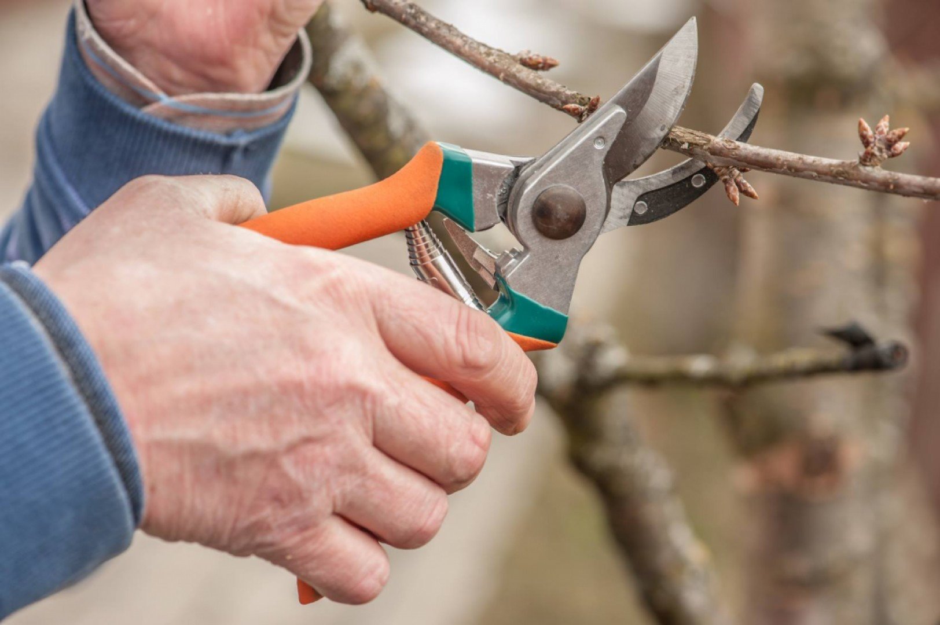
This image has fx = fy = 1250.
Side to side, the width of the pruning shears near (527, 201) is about 5.3 centimeters.
